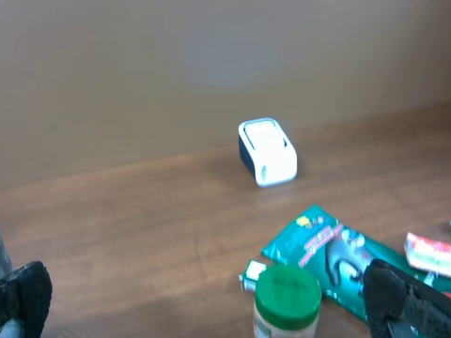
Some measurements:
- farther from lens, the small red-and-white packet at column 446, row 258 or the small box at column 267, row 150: small box
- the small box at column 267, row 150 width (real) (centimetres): 10.7
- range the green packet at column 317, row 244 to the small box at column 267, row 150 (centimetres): 21.1
